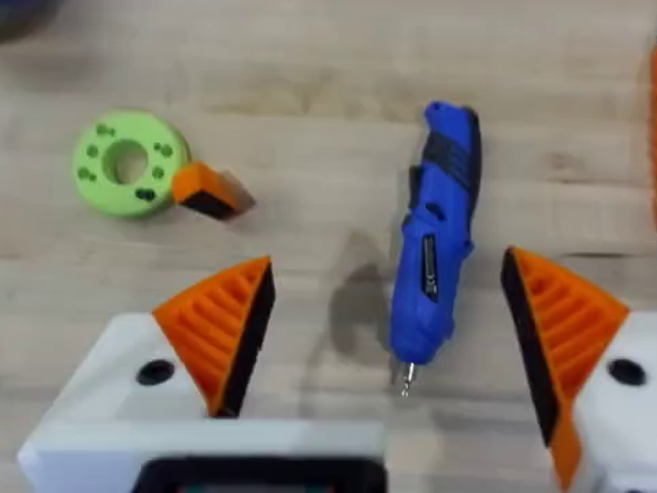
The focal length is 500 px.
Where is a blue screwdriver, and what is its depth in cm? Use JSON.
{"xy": [445, 177], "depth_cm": 38.0}
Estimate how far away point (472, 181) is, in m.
0.388
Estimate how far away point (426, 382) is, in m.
0.403
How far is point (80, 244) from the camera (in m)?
0.415
